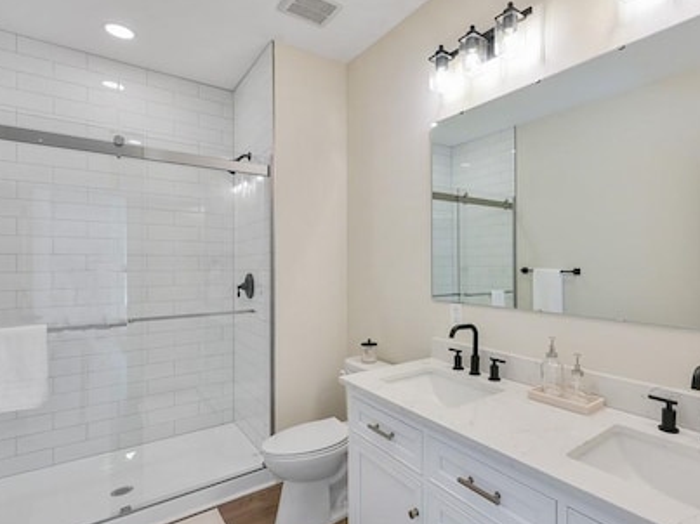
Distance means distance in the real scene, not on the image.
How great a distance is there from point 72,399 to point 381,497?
6.87 ft

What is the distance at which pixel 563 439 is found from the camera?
1.01 meters

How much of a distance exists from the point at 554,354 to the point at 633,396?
0.27 m

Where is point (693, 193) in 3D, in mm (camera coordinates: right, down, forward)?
(1016, -202, 1049)

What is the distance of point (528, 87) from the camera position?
1515 millimetres

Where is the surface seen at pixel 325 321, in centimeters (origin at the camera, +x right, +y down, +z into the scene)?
(-13, 41, 270)

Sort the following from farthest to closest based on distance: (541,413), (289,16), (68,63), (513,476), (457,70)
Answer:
(68,63) → (289,16) → (457,70) → (541,413) → (513,476)

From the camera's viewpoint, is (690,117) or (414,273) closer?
(690,117)

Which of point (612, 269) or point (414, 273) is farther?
point (414, 273)

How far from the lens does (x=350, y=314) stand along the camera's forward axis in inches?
107

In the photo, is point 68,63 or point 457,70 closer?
point 457,70

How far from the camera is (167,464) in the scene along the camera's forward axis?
258cm

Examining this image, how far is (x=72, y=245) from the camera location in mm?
2525

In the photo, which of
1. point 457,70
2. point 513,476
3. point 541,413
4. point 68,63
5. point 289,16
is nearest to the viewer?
point 513,476

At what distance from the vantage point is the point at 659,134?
3.73 ft

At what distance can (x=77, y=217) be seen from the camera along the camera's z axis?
2.56 meters

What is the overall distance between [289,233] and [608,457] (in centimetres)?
205

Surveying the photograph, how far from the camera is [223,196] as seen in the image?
9.79ft

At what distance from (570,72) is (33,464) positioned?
3.42m

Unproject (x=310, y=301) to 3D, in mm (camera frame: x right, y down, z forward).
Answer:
(-230, 260, 2655)

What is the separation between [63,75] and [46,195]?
920 mm

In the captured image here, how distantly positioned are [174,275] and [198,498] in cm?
148

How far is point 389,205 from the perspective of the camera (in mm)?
2335
